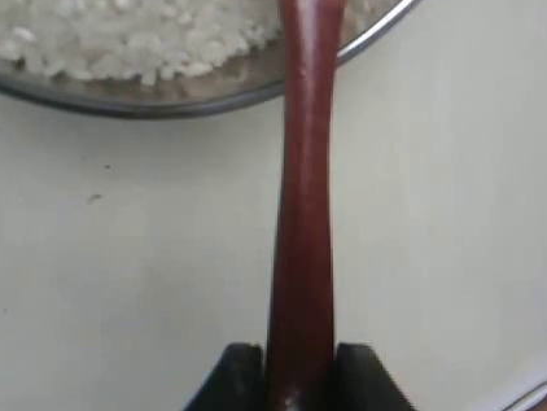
> Which is farther from the spot the photo was taken from, the spot at (141, 340) or the spot at (27, 178)? Reply in plain English.
The spot at (141, 340).
> I need to know: is the spot at (283, 252) nearer the camera than the spot at (432, 43) is?
yes
> How far is the spot at (287, 317) from where the picture was taken? A rough figure will do. Reply in plain English.
The spot at (287, 317) sits about 104 mm away.
> how far past the spot at (358, 350) is the spot at (504, 318), depth-wise
A rough figure will do. Reply in plain English.
The spot at (504, 318) sits 348 mm further back.
